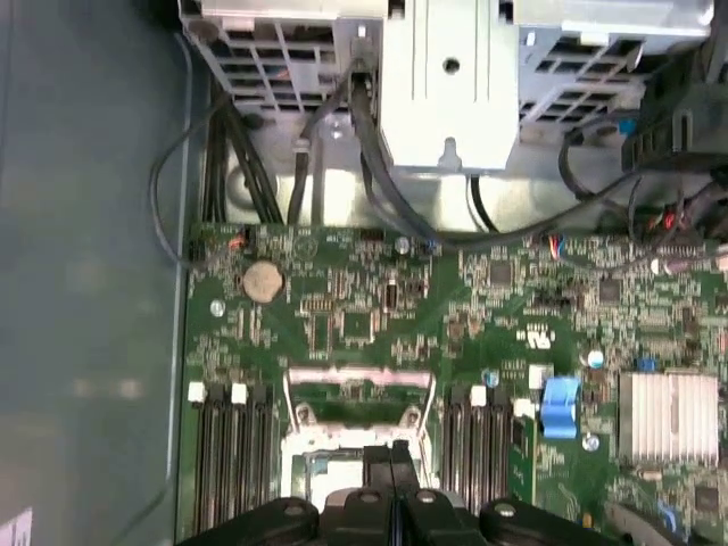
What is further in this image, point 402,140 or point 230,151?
point 230,151

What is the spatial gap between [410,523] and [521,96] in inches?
7.64

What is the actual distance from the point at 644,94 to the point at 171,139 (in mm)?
214

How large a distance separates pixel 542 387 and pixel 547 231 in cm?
8.0

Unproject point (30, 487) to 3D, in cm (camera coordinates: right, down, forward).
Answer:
(-9.5, 6.0, 12.7)

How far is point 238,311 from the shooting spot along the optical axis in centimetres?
23.3

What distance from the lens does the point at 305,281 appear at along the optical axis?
0.234 metres

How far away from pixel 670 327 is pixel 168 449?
26.5cm

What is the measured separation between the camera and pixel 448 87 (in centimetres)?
15.6

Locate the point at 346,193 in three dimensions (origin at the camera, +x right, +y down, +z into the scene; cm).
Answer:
(-0.8, -4.7, 25.1)

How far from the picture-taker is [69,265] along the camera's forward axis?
14.3cm

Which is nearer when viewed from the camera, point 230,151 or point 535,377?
point 535,377

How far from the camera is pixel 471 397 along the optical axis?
0.215 m

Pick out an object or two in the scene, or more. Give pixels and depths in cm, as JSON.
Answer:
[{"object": "case wall", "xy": [91, 284], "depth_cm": 15.5}, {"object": "cpu cover", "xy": [357, 393], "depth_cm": 23.1}]

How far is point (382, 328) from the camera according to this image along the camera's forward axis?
0.234 m

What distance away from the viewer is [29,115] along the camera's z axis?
0.124 meters

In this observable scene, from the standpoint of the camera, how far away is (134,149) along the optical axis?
18.1 centimetres

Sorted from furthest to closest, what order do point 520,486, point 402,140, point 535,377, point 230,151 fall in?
point 230,151
point 535,377
point 520,486
point 402,140
